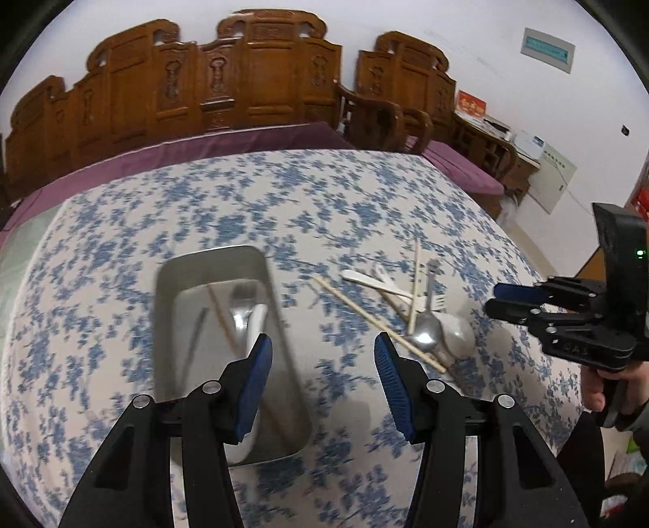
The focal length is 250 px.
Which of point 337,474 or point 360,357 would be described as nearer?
point 337,474

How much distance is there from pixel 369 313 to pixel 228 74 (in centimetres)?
119.4

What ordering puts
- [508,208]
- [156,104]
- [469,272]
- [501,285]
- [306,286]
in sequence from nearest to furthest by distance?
1. [501,285]
2. [306,286]
3. [469,272]
4. [156,104]
5. [508,208]

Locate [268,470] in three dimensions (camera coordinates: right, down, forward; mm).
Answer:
(-49, 170, 166)

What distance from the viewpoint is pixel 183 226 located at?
0.34 m

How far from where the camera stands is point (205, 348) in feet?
0.75

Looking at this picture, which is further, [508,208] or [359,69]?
[508,208]

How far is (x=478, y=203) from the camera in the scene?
0.99 meters

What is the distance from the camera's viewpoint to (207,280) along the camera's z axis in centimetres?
27.5

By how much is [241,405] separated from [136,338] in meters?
0.24

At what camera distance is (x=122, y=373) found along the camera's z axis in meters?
0.19

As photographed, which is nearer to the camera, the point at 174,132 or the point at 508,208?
the point at 174,132

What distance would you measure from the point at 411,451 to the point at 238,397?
208 millimetres

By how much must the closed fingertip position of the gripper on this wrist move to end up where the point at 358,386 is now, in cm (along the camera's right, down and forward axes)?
(3.4, 7.5, 10.1)

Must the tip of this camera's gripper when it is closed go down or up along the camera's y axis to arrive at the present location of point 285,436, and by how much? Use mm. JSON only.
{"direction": "down", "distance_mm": 109}

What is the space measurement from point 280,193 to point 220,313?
0.852 ft

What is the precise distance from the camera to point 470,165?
106.6 centimetres

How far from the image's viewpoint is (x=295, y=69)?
2.890ft

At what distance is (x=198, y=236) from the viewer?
333 mm

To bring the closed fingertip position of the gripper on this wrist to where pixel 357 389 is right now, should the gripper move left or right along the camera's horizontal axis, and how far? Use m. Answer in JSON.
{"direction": "right", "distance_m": 0.033}

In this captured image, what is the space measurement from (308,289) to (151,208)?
1.097ft

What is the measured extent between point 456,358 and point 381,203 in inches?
12.27

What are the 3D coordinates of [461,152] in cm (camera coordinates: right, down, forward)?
(86.3, -77.5, 125.7)

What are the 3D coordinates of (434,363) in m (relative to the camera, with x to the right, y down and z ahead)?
(0.125, 0.099, 0.252)

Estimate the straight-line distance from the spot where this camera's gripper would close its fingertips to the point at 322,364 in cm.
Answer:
12.4

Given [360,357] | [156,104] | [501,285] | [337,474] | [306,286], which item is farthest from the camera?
[156,104]

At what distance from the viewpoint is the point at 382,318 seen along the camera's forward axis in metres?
0.29
